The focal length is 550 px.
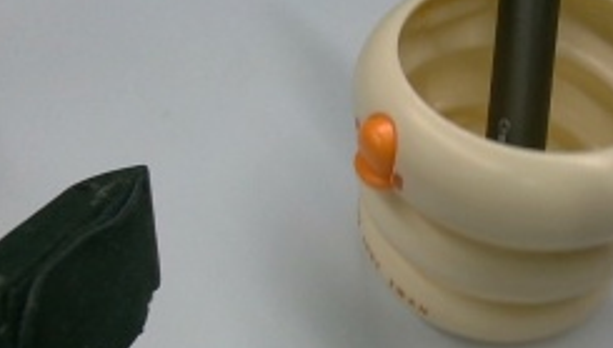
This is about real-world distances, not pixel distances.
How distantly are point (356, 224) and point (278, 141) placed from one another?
0.204ft

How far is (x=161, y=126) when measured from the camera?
285 millimetres

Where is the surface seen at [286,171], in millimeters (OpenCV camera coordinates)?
(-9, -1, 258)

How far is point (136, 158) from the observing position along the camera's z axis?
0.273m

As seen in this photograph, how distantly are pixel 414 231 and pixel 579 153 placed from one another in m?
0.054

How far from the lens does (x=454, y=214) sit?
138 millimetres

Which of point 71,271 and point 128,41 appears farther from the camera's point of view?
point 128,41

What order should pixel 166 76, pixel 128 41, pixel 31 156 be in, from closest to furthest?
pixel 31 156 < pixel 166 76 < pixel 128 41

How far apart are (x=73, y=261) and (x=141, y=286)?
0.054ft

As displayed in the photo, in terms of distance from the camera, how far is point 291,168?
25.9cm

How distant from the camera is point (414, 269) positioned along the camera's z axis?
183 millimetres

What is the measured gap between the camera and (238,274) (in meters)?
0.228

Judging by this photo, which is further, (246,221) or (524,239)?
(246,221)

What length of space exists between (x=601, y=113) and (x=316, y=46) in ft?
0.550

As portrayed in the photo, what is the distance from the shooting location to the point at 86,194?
3.16 inches

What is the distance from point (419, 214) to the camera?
157 millimetres

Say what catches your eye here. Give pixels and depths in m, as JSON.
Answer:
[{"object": "cup", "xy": [524, 206], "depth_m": 0.130}]

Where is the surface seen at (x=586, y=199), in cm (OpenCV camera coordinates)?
(6.9, 0.6, 12.8)
